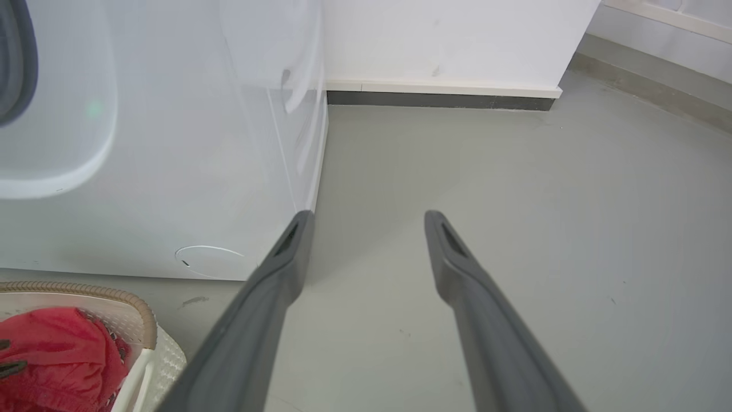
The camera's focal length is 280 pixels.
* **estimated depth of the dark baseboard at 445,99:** 0.852 m
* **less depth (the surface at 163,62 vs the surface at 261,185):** the surface at 163,62
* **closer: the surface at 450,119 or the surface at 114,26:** the surface at 114,26
